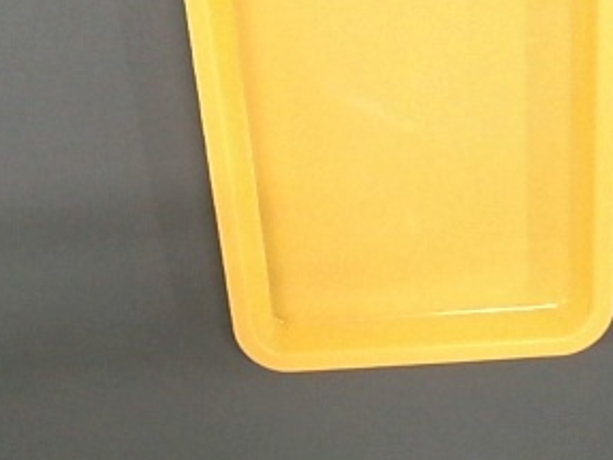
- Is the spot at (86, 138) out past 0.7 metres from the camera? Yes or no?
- no
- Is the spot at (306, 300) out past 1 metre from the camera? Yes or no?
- no
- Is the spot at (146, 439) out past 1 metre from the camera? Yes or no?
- no
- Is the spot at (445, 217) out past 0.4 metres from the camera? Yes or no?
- yes
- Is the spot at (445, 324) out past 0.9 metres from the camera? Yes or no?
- no
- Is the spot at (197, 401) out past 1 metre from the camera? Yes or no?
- no
